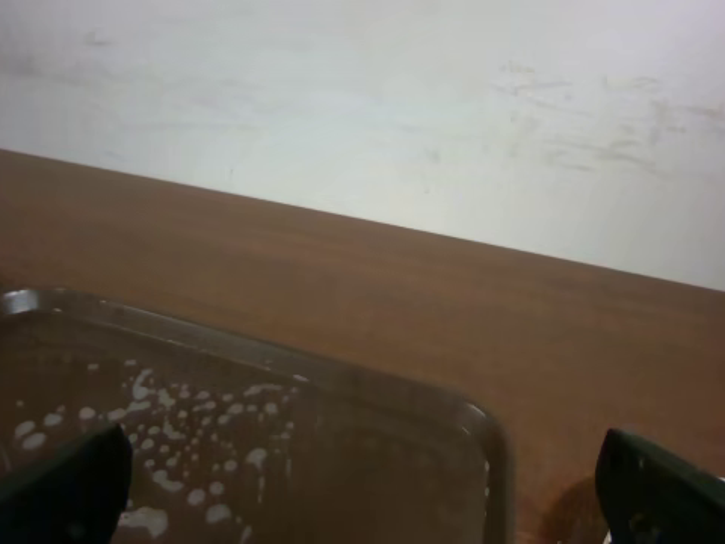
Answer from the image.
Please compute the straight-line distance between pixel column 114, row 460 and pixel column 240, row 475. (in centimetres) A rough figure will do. 22 cm.
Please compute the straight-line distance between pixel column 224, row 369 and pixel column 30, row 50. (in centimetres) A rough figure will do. 60 cm.
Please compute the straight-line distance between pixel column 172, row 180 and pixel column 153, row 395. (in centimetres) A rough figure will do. 45 cm.
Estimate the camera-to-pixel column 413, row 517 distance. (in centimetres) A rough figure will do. 28 cm.
